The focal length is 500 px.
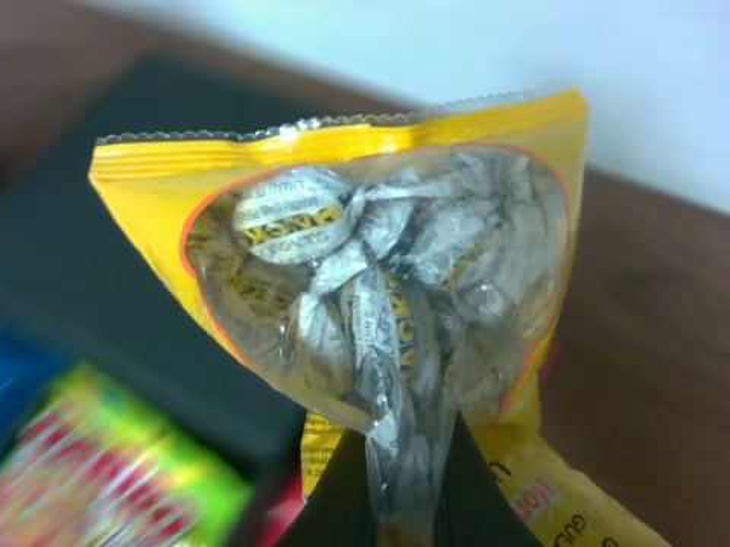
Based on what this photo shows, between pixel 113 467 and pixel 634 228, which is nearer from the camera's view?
pixel 113 467

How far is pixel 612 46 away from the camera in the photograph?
0.324 m

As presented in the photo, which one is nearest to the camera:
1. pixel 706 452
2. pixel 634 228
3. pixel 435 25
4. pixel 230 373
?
pixel 230 373

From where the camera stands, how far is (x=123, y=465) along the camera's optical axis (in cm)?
23.4

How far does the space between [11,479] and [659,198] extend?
43.1 centimetres

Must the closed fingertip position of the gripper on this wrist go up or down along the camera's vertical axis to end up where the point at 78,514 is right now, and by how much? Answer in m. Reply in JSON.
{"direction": "down", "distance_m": 0.073}

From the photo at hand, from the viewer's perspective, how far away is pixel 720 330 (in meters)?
0.307

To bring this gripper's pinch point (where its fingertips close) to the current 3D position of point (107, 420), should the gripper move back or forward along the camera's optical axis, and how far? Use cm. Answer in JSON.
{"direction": "forward", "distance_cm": 15.0}

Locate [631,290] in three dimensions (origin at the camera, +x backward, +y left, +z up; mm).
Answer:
(-321, -180, -12)

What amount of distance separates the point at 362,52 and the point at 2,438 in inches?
14.36

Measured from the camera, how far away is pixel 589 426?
285 mm

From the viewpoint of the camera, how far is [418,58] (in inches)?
15.79

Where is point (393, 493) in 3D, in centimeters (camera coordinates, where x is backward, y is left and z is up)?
(-6.6, -0.4, -3.0)

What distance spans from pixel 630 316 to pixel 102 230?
1.039 feet

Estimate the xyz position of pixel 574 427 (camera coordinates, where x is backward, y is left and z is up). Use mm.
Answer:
(-285, -125, -92)

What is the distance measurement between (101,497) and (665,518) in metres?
0.290

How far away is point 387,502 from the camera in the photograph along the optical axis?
0.065 metres

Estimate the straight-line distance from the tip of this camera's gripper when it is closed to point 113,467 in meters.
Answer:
0.193

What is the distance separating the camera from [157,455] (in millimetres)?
235

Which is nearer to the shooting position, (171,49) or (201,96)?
(201,96)

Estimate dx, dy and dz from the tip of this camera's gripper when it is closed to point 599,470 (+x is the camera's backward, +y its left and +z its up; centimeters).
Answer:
(-18.0, -12.9, -7.9)

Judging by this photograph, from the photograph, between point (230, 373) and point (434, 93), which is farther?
point (434, 93)

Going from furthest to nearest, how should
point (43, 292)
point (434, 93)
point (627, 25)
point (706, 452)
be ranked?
point (434, 93)
point (627, 25)
point (706, 452)
point (43, 292)

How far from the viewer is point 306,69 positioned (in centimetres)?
41.6

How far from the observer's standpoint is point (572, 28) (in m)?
0.327

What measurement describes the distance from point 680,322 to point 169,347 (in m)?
0.307

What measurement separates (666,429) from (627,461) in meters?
0.033
